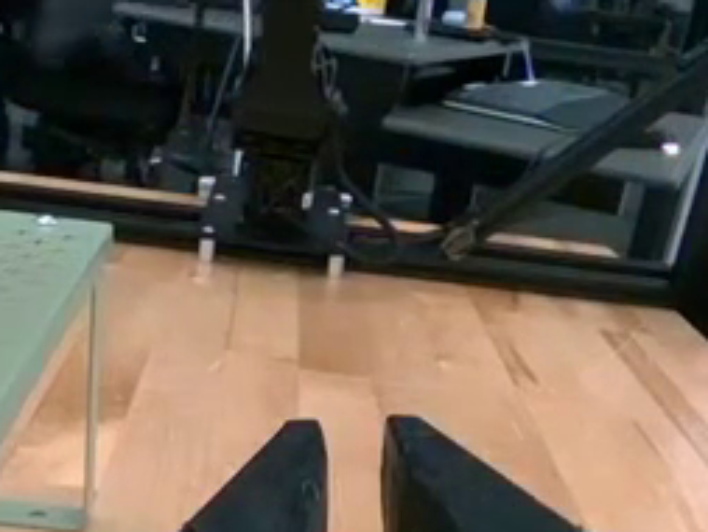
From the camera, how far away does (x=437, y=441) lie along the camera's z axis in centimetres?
9.9

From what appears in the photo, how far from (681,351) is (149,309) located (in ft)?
1.343

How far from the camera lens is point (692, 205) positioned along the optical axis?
762mm

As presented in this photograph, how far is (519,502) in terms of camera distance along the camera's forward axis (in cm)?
8.2

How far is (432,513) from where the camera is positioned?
0.270ft

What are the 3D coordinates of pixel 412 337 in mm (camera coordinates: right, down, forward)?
(40, 52, 655)

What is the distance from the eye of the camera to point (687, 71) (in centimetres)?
74.0

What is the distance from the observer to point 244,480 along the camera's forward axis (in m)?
0.085

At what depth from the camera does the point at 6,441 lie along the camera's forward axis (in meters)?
0.203

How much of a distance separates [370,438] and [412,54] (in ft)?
2.322

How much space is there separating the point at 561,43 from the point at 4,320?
3.432 m

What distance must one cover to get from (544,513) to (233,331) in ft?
1.781

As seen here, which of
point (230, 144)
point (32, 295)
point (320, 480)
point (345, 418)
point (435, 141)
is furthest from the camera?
point (435, 141)

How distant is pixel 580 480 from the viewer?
1.649 ft

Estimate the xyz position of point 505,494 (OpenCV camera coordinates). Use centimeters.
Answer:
(1.4, 2.1, 8.4)

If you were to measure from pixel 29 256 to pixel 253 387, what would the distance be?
26.3cm

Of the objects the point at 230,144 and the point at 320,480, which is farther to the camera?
the point at 230,144

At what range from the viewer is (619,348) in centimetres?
70.7

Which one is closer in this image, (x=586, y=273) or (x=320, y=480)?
(x=320, y=480)

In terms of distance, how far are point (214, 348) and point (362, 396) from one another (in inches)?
4.08

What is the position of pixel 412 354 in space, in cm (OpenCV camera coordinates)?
(3.9, 6.1, 62.7)

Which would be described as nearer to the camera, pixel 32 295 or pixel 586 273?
pixel 32 295

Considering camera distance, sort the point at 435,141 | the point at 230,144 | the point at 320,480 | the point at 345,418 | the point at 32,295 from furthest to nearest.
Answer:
1. the point at 435,141
2. the point at 230,144
3. the point at 345,418
4. the point at 32,295
5. the point at 320,480
